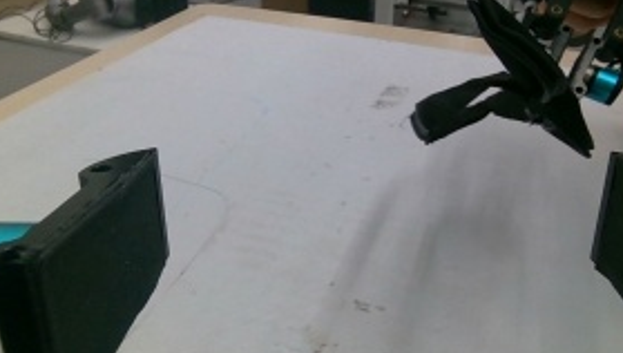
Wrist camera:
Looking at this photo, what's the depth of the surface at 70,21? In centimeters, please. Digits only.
221.5
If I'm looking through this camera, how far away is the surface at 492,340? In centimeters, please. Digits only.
23.8
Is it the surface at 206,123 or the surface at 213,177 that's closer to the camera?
surface at 213,177
